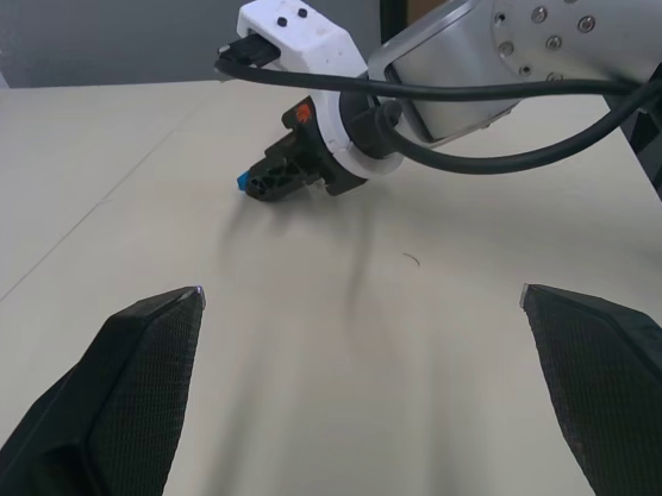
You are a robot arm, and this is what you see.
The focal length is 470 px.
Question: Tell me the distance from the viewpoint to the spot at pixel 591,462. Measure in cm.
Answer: The depth is 7.8 cm.

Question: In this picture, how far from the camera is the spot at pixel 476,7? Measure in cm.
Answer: That's 20.6 cm.

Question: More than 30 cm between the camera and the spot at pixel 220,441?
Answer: No.

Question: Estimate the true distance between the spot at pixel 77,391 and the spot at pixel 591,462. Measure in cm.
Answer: Approximately 8.1 cm.

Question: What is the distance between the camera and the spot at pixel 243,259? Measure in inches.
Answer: It's roughly 11.6 in from the lens.

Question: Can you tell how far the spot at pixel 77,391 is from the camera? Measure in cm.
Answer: Around 6.2 cm.

